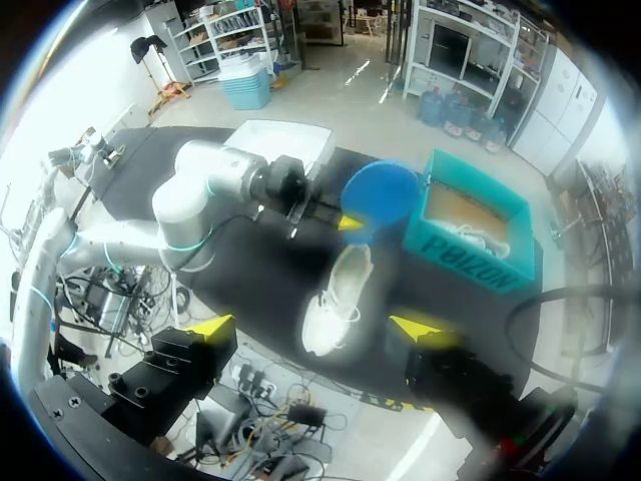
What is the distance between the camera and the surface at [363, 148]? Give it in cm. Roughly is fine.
181
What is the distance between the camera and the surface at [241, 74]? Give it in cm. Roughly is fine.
176
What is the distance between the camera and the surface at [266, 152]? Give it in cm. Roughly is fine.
64
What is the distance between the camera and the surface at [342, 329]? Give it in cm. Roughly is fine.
45
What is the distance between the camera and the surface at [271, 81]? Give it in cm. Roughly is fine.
255
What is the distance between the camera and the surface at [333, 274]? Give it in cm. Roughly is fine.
46
